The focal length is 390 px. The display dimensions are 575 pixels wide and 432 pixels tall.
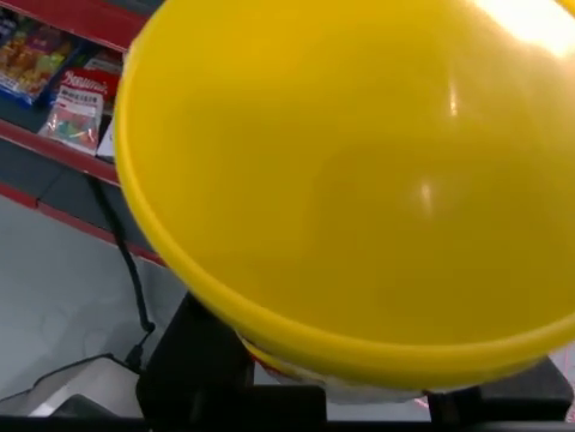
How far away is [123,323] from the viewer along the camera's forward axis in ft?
3.729

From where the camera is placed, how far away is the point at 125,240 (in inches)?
45.25

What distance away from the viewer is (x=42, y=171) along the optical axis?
4.042 ft

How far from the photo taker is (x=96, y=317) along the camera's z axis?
3.743 ft

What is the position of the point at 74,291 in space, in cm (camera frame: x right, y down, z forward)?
(-61.7, 21.8, 116.6)

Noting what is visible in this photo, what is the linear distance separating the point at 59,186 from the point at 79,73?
0.507 meters

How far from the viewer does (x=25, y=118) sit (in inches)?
32.53

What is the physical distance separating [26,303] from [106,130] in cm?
66.9

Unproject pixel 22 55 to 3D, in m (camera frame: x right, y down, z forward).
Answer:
(-0.563, -0.340, 0.855)

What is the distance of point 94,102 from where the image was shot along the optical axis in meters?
0.800

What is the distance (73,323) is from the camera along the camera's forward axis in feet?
3.719

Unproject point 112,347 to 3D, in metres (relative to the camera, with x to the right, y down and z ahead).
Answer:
(-0.487, 0.366, 1.114)

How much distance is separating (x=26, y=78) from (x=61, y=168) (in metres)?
0.453

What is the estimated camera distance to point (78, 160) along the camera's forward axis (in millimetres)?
803

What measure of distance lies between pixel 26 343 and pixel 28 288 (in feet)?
0.513

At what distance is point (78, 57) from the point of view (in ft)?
2.853

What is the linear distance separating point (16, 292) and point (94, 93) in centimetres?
71.0

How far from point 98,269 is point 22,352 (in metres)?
0.286
